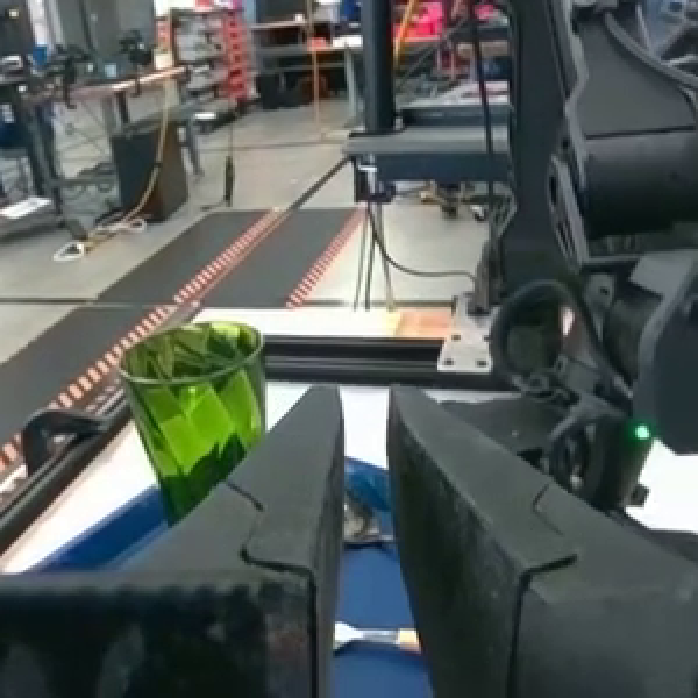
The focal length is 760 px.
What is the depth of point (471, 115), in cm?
120.2
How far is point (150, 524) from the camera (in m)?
0.61
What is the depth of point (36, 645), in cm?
3.5
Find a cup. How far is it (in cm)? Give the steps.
Location: (196, 394)
Endpoints: (141, 433), (263, 397)
Apparent size = √((263 - 141)² + (433 - 397)²) = 127 px
Physical size ≈ 8.1 cm
Distance from the camera = focal length × physical size / apparent size = 760 × 8.1 / 127 = 48.5 cm
